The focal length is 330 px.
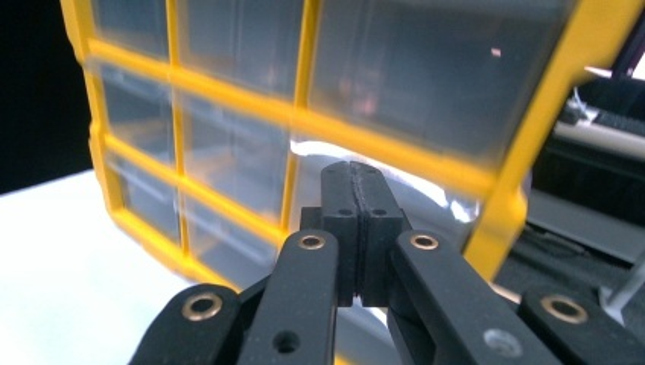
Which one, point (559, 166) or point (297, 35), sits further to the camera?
point (559, 166)

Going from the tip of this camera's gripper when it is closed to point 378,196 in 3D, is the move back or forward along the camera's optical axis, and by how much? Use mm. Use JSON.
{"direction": "back", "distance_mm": 20}

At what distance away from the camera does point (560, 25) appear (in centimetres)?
13.1

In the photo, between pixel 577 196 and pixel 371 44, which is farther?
pixel 577 196

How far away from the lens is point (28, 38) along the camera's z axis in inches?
29.13

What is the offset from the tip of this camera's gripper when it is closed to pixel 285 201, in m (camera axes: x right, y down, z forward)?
(-0.035, 0.007, 0.128)

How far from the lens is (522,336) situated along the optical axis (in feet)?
0.160

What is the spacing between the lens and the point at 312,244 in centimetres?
7.6

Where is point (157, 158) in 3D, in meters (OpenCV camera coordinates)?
(-0.158, -0.022, 0.318)

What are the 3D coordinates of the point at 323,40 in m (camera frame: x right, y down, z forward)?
(0.001, -0.080, 0.187)

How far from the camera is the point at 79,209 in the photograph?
425mm

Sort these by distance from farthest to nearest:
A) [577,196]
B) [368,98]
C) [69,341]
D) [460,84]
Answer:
[577,196], [69,341], [368,98], [460,84]

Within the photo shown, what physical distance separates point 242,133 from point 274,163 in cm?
3.3

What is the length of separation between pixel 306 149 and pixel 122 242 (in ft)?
0.971

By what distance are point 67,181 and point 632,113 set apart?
1707mm

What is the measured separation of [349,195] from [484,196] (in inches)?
3.86

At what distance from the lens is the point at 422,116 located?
0.559ft

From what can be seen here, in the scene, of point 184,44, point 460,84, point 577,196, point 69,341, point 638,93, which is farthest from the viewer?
point 577,196

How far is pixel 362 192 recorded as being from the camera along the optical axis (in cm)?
9.5

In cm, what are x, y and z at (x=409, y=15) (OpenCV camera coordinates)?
(4.3, -8.1, 15.9)

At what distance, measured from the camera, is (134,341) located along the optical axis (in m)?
0.285

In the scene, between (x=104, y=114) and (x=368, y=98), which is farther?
(x=104, y=114)

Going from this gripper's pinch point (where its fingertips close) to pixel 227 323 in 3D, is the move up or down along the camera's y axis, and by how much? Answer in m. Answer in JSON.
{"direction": "down", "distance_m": 0.017}

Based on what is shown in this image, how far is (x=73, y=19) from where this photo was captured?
0.296m

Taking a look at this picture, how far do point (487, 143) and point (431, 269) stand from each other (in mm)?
114

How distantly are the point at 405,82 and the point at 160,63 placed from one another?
0.206 metres

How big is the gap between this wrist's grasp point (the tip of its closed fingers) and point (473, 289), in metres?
0.058
